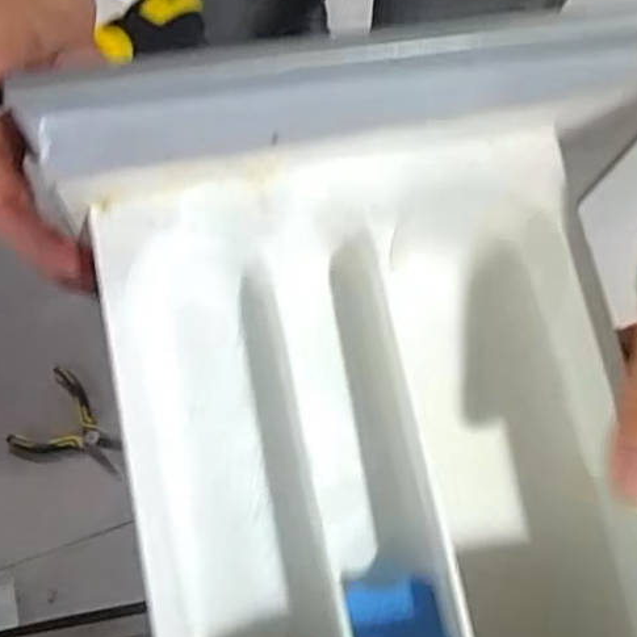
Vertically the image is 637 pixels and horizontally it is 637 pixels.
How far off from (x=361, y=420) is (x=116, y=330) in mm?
93

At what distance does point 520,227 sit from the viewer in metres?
0.29

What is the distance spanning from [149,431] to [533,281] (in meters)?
0.14

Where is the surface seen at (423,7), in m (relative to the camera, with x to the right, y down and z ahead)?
(0.077, -0.229, 0.617)

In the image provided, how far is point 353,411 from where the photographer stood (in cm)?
28.7

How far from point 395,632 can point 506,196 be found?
14.8cm

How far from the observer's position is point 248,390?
11.05 inches

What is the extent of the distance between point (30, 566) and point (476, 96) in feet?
2.82

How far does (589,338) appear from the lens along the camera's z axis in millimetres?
268

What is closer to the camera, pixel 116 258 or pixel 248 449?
pixel 116 258

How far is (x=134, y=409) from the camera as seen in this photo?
9.62 inches

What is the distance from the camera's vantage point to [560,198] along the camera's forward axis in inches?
10.78

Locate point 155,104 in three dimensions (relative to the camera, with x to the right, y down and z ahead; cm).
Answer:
(-5.0, -6.5, 24.8)

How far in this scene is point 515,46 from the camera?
269 millimetres

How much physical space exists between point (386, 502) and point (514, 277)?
0.09m

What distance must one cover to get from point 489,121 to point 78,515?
0.83 meters

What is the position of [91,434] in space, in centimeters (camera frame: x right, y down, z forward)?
(-28.9, 14.8, 101.2)

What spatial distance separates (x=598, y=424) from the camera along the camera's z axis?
0.887 feet

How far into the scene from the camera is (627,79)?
0.897ft
